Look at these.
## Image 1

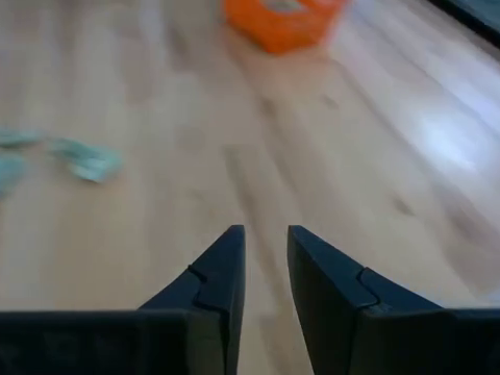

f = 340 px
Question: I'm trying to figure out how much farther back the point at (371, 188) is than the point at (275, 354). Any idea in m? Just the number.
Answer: 0.088

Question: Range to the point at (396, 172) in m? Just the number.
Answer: 0.303

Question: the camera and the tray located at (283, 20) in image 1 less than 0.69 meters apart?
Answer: yes

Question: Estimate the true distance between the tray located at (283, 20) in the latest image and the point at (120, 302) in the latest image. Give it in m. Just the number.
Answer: 0.328

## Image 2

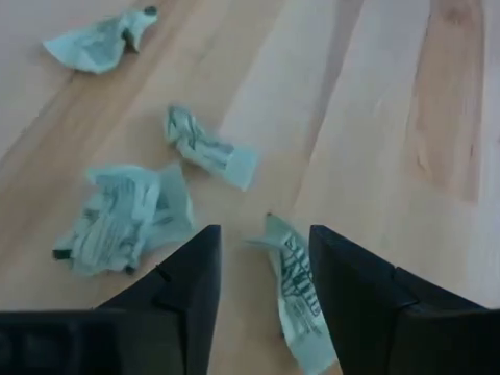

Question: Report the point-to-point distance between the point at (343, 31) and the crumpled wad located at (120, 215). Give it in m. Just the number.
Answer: 0.178

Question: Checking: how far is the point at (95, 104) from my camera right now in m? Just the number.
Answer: 0.158

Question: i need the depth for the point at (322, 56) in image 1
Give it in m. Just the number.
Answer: 0.422

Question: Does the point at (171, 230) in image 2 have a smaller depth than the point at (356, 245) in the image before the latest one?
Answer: yes

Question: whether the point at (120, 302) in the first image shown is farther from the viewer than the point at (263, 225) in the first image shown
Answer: no

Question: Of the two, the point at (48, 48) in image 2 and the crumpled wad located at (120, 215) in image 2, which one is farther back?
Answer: point at (48, 48) in image 2

